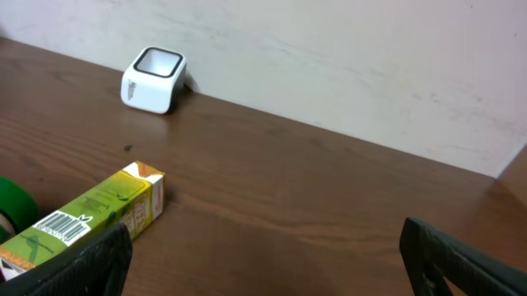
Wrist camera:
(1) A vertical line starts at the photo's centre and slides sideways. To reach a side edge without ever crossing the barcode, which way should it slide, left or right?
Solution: right
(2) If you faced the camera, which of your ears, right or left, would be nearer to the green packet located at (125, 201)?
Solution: right
